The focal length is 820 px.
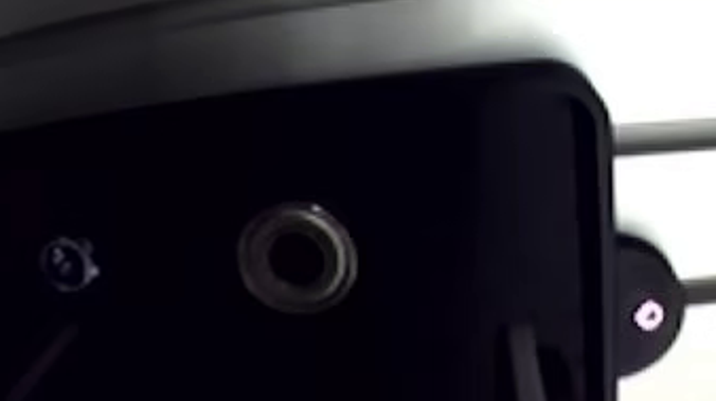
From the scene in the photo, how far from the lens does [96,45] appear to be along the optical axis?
22.7cm

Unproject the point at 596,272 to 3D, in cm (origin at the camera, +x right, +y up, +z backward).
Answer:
(6.5, -2.0, -21.6)

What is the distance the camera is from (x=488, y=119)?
214 millimetres

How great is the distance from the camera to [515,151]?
0.711 feet

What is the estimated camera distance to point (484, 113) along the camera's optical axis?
21.3cm

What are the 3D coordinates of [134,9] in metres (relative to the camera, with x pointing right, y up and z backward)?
(-0.065, 0.055, -0.224)

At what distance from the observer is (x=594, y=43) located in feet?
0.683

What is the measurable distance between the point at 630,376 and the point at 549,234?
0.059 m

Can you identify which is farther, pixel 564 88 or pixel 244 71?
pixel 244 71

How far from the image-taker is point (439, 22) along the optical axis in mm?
212

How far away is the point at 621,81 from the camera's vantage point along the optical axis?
211 millimetres

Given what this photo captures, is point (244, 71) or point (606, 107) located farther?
point (244, 71)

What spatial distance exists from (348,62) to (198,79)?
0.043m

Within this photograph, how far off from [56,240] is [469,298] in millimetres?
125

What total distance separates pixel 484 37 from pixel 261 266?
0.088 meters

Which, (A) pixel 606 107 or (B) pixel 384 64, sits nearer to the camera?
(A) pixel 606 107

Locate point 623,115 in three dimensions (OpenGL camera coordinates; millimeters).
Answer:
(72, 24, -214)

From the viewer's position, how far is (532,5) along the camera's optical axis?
207 mm

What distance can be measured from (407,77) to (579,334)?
0.301 feet

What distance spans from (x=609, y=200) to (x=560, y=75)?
0.115 feet

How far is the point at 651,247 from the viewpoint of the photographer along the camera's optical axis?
222 mm
